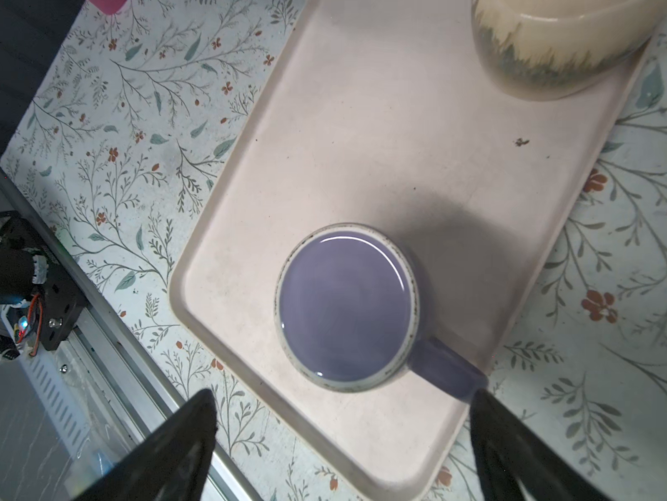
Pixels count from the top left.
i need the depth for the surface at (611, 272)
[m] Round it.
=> about 0.16 m
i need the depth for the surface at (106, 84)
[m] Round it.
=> about 0.39 m
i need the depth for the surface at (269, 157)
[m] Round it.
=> about 0.27 m
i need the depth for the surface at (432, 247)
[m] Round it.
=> about 0.20 m
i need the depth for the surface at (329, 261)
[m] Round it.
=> about 0.14 m
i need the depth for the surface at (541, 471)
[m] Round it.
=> about 0.06 m
